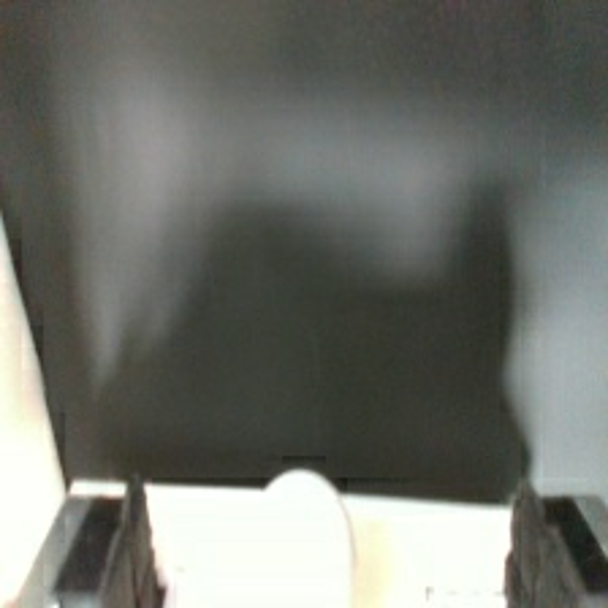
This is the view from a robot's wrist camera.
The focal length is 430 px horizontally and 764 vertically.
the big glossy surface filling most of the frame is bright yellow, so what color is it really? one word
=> Black
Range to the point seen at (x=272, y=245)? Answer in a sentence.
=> It's roughly 90 millimeters from the lens.
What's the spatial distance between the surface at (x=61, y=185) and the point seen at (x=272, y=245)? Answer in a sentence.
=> My estimate is 44 millimeters.
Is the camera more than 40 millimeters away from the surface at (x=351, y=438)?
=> Yes
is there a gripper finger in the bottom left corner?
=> Yes, a grey and black finger shows in the bottom left corner.
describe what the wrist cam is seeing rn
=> A dark, slightly glossy surface with blurry shadows or reflections fills most of the view. Below it is a very bright, washed-out white area with a rounded white shape near the middle. Grey and black gripper fingers show at both bottom corners.
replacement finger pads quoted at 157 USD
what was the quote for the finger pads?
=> The finger pads were quoted at 157 USD.
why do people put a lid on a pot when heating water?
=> A lid keeps heat and steam in, so the water boils faster.
